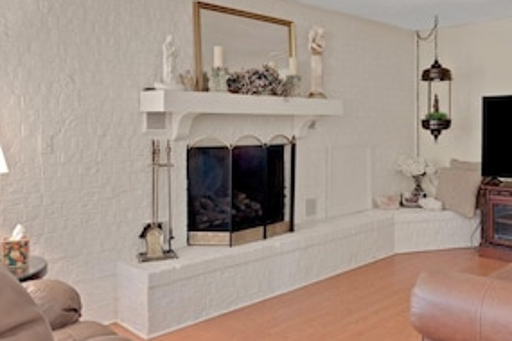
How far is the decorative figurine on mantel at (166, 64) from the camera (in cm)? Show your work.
Endpoints: (173, 35), (164, 88)
Real size ≈ 36.3 cm
Size in the image = √((173 - 164)² + (88 - 35)²) = 54 px
Focal length ≈ 520 px
Distance = focal length × real size / size in the image = 520 × 36.3 / 54 = 349.6 cm
